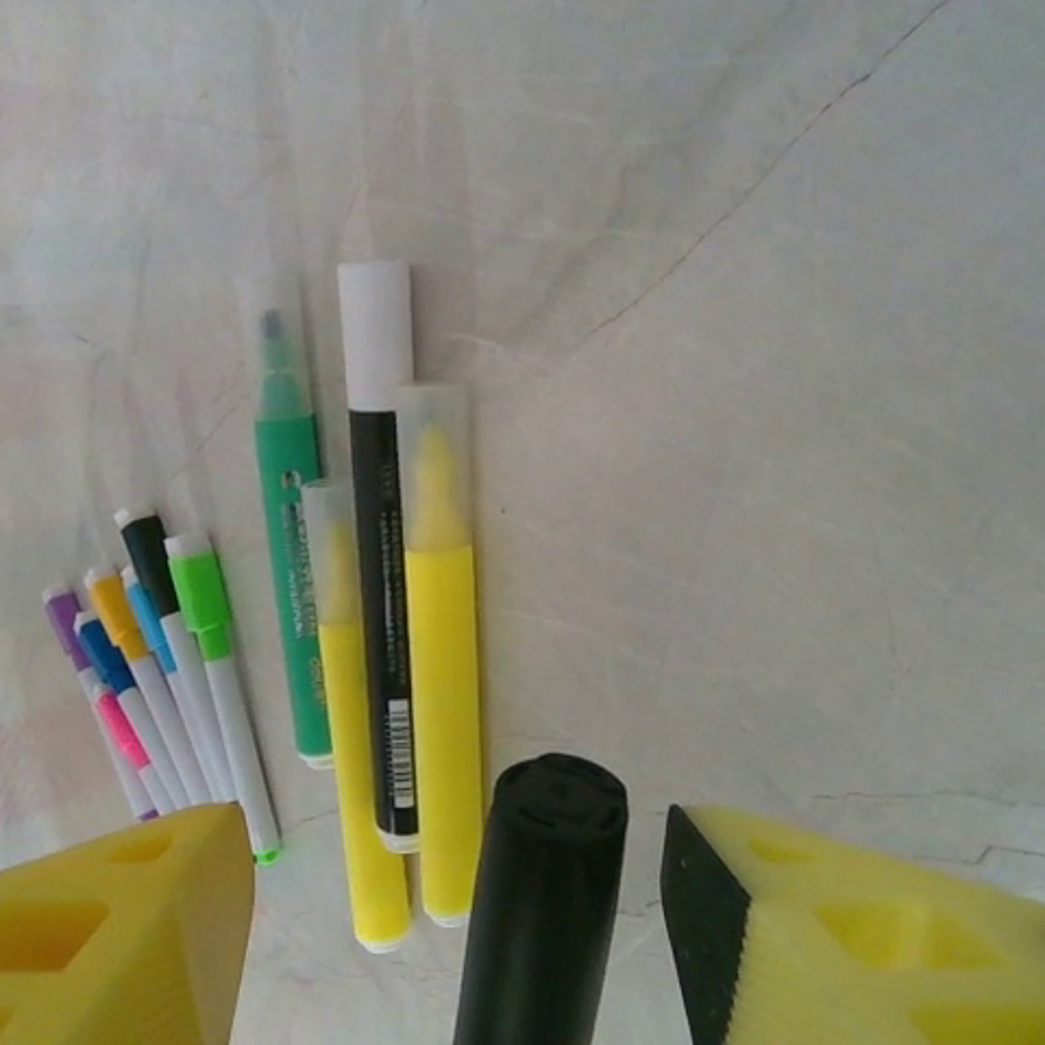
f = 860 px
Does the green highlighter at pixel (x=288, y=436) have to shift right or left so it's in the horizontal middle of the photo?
right
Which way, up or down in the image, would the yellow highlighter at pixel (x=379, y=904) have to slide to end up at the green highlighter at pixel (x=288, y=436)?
up
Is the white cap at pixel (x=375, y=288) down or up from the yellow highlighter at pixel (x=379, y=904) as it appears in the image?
up
